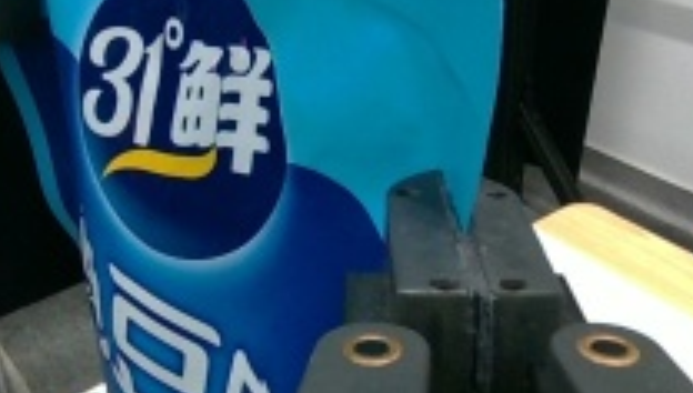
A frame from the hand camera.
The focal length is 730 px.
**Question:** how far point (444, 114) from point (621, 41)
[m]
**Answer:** 1.67

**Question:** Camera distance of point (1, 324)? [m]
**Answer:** 1.46

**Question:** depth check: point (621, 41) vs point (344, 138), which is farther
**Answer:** point (621, 41)

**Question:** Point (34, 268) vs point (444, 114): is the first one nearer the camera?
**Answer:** no

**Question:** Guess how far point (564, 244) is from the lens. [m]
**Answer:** 0.59

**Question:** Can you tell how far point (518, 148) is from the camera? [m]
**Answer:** 1.58

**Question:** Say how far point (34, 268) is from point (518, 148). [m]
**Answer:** 1.01

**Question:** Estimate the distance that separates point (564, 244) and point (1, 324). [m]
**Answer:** 1.24

